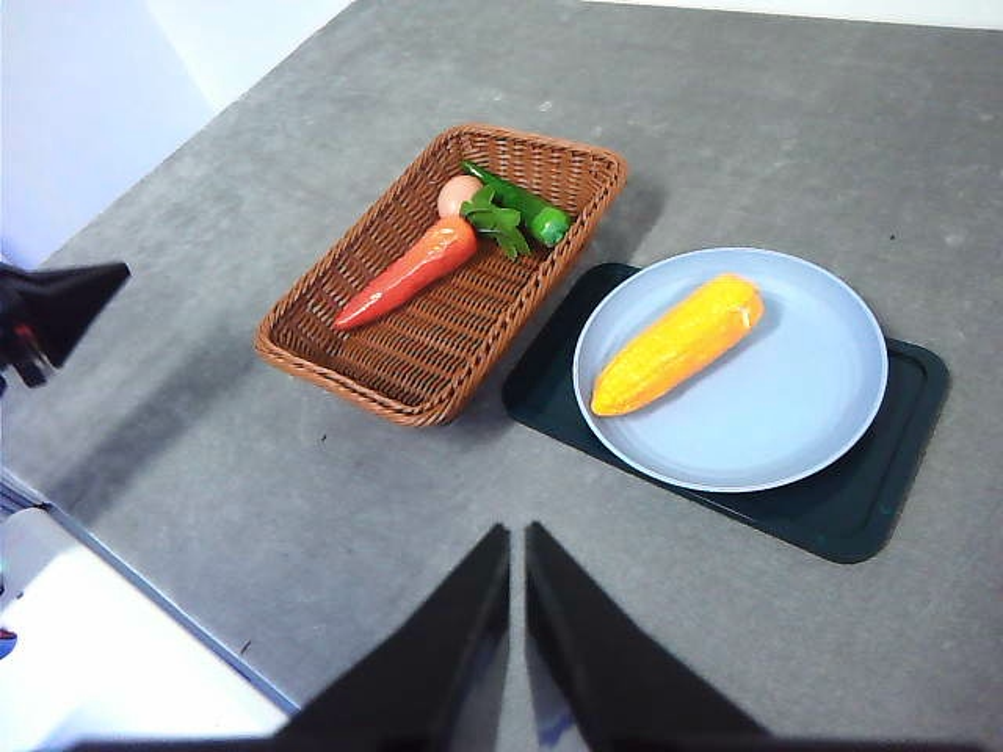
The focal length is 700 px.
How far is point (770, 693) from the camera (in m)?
0.37
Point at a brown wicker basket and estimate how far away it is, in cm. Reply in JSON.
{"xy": [398, 353], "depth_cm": 56.3}
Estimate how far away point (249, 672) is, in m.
0.45
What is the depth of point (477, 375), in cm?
46.8
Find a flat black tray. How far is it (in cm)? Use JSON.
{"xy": [879, 516], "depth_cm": 40.5}
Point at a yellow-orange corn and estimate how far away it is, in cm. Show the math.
Pixel: (677, 343)
Edges: (592, 409), (755, 287)
Span in the image = √((755 − 592)² + (409 − 287)²) = 204 px
Physical span ≈ 13.5 cm
Depth = focal length × physical span ÷ span in the image = 700 × 13.5 ÷ 204 = 46.3 cm
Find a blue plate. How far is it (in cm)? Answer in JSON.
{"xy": [782, 408], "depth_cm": 45.8}
